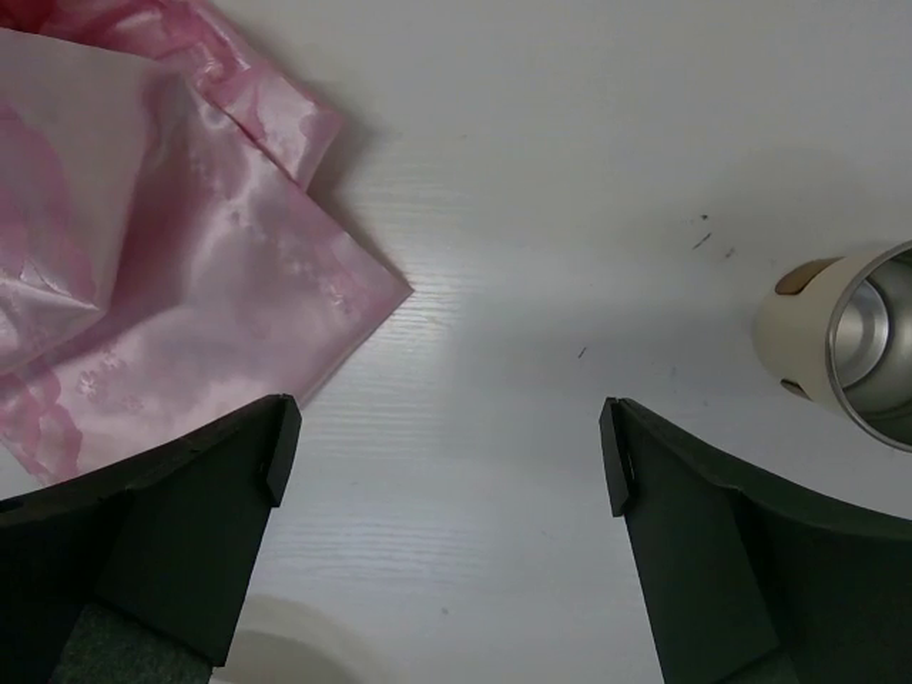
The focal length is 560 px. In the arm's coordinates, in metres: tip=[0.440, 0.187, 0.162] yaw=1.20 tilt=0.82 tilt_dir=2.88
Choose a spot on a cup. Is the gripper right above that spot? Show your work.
Cup: pixel (834, 321)
Spot straight below the gripper: (492, 360)
Gap right in the picture ≈ 0.132 m
Gap up in the picture ≈ 0.022 m
Picture right, in the arm's axes = (cos(yaw), sin(yaw)) = (cos(1.20), sin(1.20)) = (0.362, 0.932)
Picture up, in the arm's axes = (-sin(yaw), cos(yaw)) = (-0.932, 0.362)
Move = gap right × picture right + gap up × picture up = 0.132 × (0.362, 0.932) + 0.022 × (-0.932, 0.362) = (0.027, 0.131) m
New position = tip + move = (0.440, 0.187) + (0.027, 0.131) = (0.467, 0.318) m
Distance to move = √(0.027² + 0.131²) = 0.134 m
Lined up (within 0.02 m)? 0.134 ≥ 0.02, so no
